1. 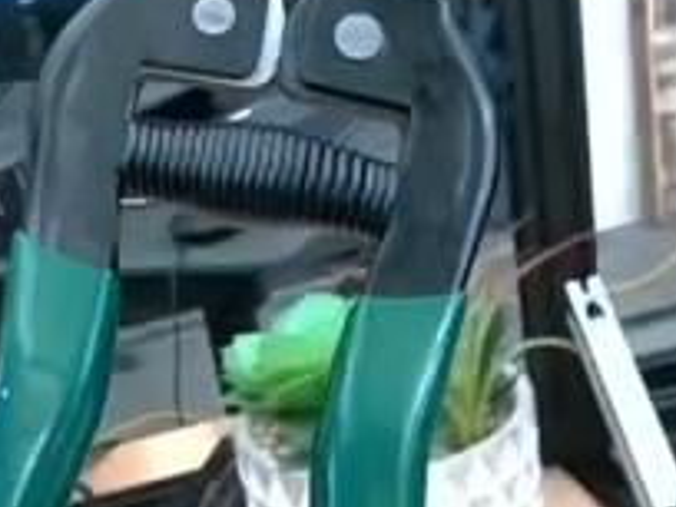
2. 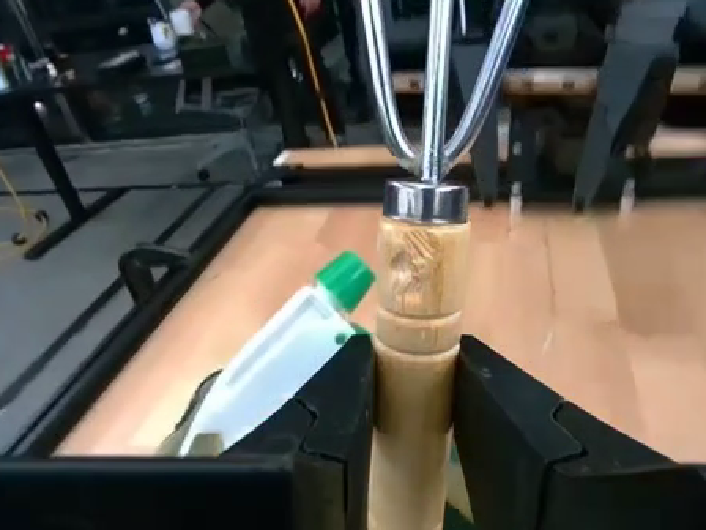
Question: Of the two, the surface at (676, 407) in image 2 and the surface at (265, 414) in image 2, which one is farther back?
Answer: The surface at (676, 407) in image 2 is more distant.

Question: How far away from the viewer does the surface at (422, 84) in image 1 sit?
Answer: Estimated at 11.3 centimeters.

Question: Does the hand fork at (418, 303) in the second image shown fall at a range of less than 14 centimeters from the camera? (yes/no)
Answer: Yes

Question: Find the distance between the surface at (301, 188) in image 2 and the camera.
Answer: It's about 62.9 centimeters away.

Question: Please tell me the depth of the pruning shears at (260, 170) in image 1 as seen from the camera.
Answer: I'd say 11.2 centimeters.

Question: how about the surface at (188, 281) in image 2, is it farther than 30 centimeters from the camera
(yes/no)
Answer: Yes

